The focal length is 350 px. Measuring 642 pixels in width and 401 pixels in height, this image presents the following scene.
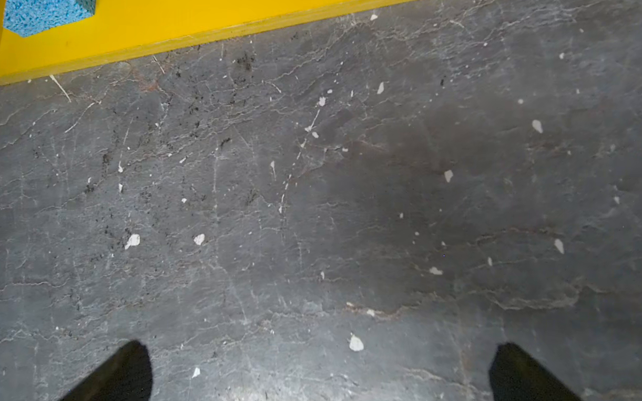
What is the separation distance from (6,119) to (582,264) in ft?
1.374

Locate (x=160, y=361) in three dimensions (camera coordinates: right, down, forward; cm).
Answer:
(-9.8, 9.0, 23.0)

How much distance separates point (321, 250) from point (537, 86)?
0.144m

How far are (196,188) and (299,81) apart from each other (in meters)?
0.094

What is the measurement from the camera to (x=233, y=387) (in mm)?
215

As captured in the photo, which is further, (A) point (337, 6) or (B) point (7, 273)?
(B) point (7, 273)

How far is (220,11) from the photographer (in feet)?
0.755

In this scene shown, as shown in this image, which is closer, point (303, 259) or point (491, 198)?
point (491, 198)

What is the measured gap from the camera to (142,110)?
254 millimetres

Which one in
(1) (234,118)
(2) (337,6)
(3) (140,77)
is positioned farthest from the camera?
(3) (140,77)

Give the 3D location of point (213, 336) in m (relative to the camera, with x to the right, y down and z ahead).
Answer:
(-0.064, 0.074, 0.222)

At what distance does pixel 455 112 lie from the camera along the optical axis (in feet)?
0.630

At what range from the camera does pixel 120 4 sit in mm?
256

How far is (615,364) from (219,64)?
0.873 feet

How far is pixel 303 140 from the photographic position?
216 millimetres

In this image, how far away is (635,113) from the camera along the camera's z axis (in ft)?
0.549

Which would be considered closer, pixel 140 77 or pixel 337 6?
pixel 337 6

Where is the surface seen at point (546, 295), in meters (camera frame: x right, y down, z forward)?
(0.108, 0.041, 0.173)

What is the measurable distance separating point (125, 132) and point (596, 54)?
0.298 meters

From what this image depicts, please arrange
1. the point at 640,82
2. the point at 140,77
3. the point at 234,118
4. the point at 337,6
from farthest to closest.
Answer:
the point at 140,77, the point at 234,118, the point at 337,6, the point at 640,82

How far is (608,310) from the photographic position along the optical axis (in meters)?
0.166

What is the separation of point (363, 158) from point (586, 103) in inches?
4.61

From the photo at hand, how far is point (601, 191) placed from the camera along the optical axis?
0.169 m
